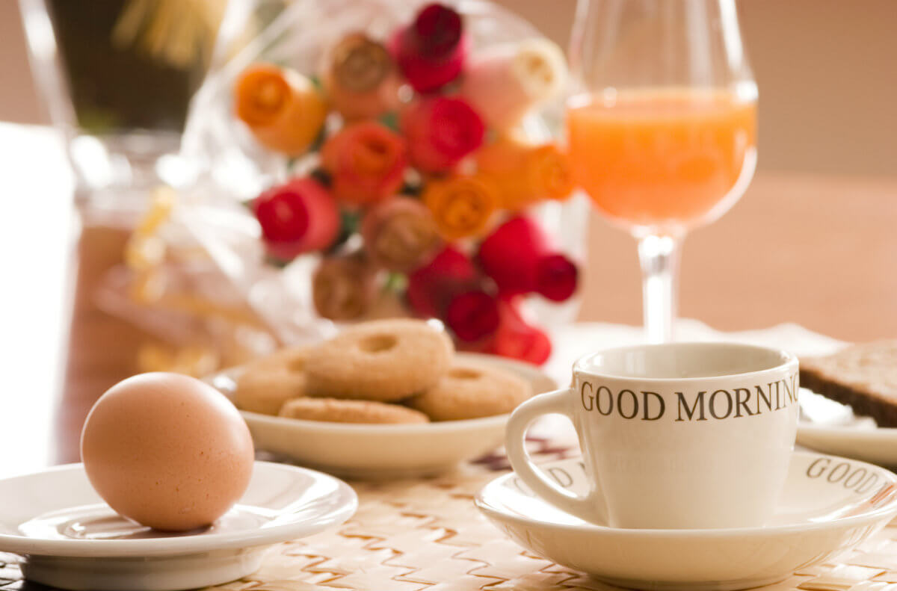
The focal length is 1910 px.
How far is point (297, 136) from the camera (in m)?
0.887
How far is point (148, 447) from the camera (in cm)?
55.5
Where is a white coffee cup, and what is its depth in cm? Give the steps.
Location: (673, 434)
Endpoints: (508, 453), (797, 421)
Size in the image = √((797 − 508)² + (453 − 421)²) = 291 px
True size ≈ 8.3 cm
Depth = focal length × true size / size in the image = 1910 × 8.3 / 291 = 54.5 cm
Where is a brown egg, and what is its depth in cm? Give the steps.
Location: (167, 451)
Endpoints: (86, 421), (247, 482)
Size in the image = √((247 − 86)² + (482 − 421)²) = 172 px
True size ≈ 5.1 cm
Depth = focal length × true size / size in the image = 1910 × 5.1 / 172 = 56.6 cm
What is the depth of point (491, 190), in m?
0.872
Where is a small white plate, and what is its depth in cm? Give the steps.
Location: (384, 439)
Endpoints: (257, 444), (556, 385)
Size in the image = √((556 − 257)² + (444 − 385)²) = 305 px
True size ≈ 10.6 cm
Depth = focal length × true size / size in the image = 1910 × 10.6 / 305 = 66.4 cm
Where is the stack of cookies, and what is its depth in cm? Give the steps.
Location: (380, 379)
Endpoints: (237, 381), (530, 386)
Size in the image = √((530 − 237)² + (386 − 381)²) = 293 px
True size ≈ 10.5 cm
Depth = focal length × true size / size in the image = 1910 × 10.5 / 293 = 68.4 cm
